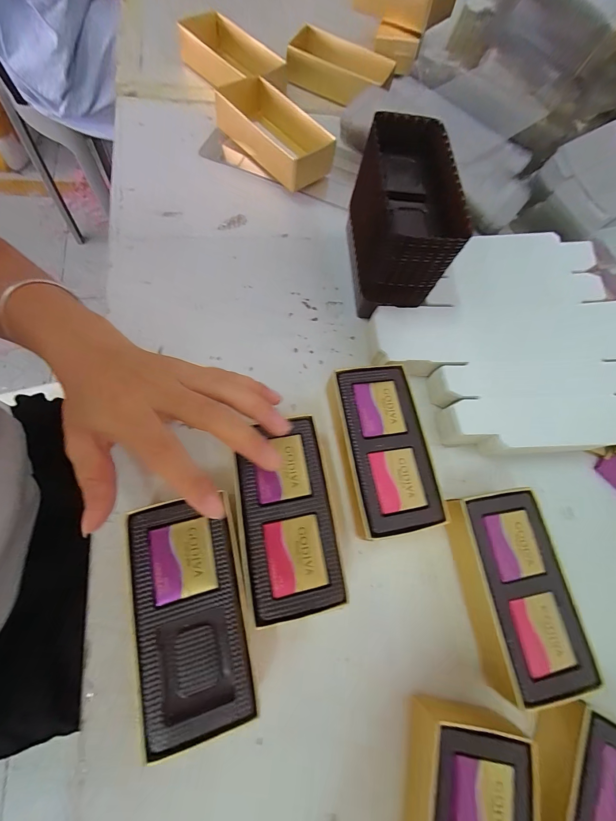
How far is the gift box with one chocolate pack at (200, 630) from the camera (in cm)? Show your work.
Edges: (178, 500), (200, 744)
Physical size ≈ 13.9 cm
Size in the image = √((200 − 178)² + (744 − 500)²) = 245 px
Focal length ≈ 320 px
Depth = focal length × physical size ÷ size in the image = 320 × 13.9 ÷ 245 = 18.2 cm
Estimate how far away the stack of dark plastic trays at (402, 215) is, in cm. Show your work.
Edges: (393, 112), (417, 307)
Physical size ≈ 15.6 cm
Size in the image = √((417 − 393)² + (307 − 112)²) = 196 px
Depth = focal length × physical size ÷ size in the image = 320 × 15.6 ÷ 196 = 25.5 cm
